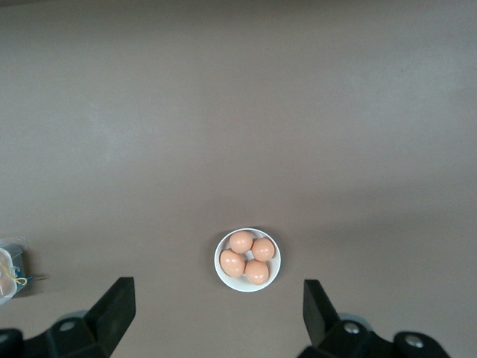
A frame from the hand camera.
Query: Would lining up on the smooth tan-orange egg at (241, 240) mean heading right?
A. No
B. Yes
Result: B
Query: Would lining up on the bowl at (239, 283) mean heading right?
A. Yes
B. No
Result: A
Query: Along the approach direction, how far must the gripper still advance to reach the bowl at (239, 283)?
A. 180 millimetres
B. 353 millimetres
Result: B
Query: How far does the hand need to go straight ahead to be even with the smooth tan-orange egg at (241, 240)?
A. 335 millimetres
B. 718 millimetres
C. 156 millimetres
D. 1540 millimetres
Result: A
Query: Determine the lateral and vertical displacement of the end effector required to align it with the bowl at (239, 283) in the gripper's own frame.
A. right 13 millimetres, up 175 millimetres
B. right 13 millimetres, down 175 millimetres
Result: B
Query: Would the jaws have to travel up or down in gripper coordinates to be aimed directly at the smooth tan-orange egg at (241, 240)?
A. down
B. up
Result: A
